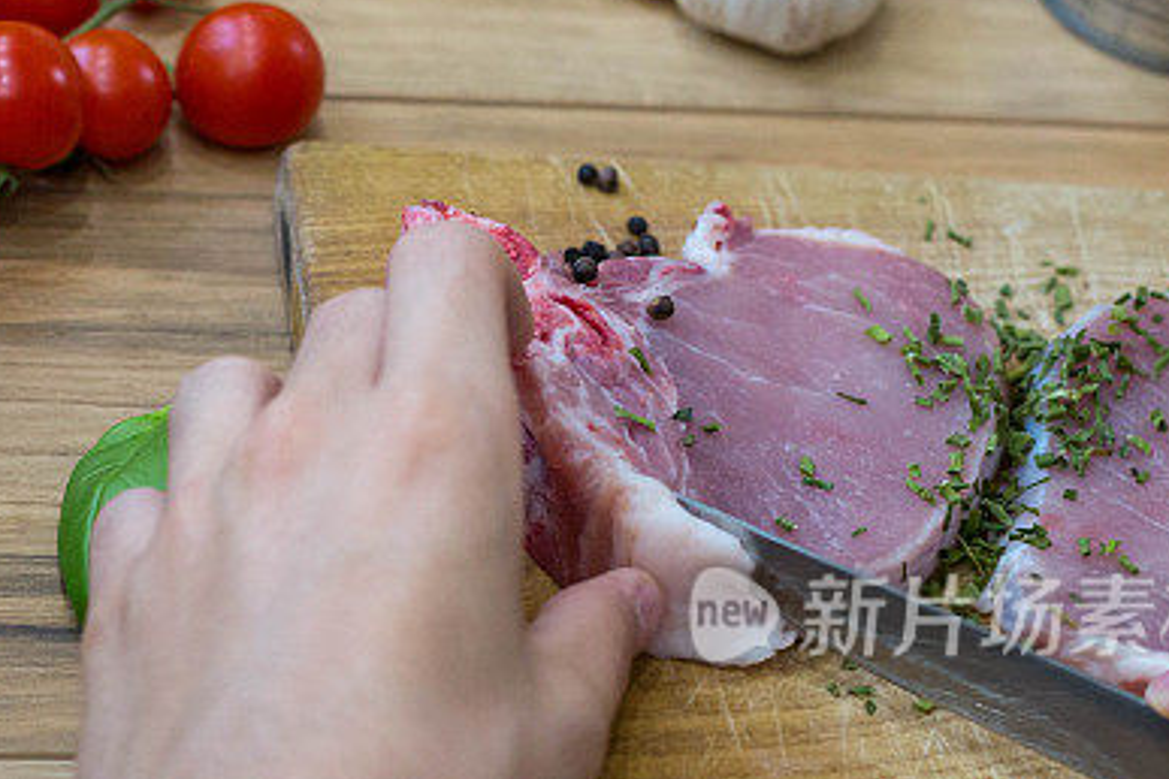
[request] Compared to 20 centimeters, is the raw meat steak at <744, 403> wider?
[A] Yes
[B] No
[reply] B
